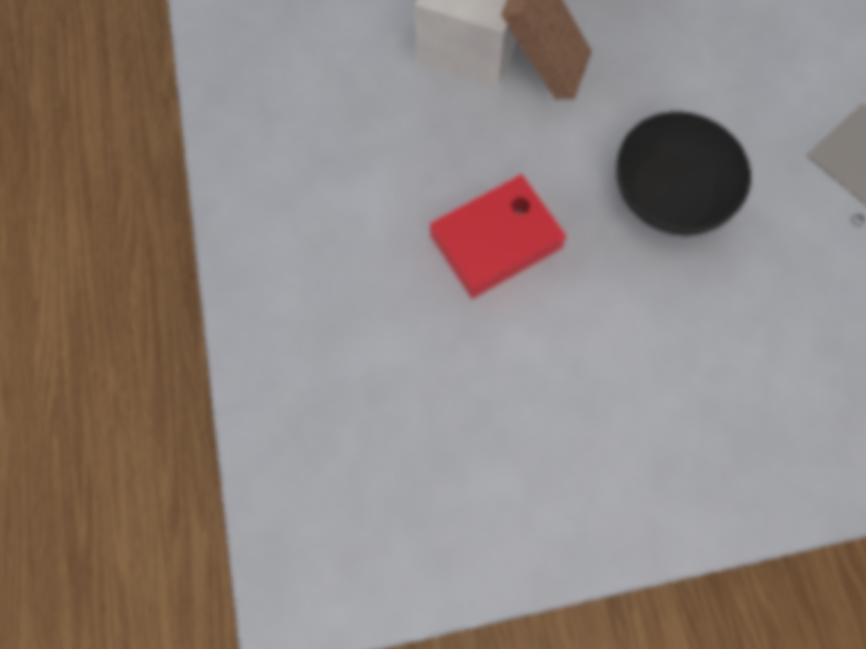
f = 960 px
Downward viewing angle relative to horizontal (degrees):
70°
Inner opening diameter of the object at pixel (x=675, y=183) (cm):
12.6cm
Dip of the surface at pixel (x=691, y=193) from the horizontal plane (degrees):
0°
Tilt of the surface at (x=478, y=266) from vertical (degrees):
89°
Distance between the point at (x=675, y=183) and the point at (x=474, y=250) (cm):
22.2cm
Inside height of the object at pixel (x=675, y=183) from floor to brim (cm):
4.4cm
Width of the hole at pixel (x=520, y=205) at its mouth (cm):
1.9cm
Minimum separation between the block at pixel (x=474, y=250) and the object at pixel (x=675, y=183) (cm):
6.6cm
